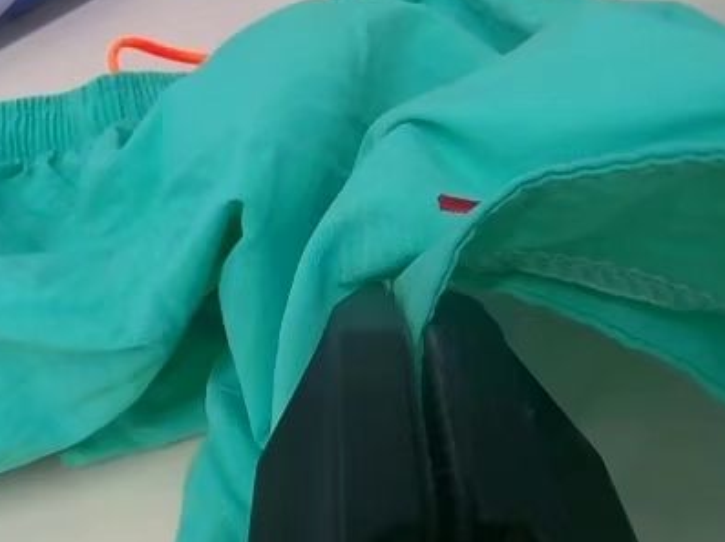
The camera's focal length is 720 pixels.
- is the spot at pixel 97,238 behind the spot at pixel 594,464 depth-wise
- yes
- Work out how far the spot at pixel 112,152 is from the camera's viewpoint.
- 23.0 cm
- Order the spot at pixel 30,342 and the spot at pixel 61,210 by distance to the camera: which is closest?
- the spot at pixel 30,342
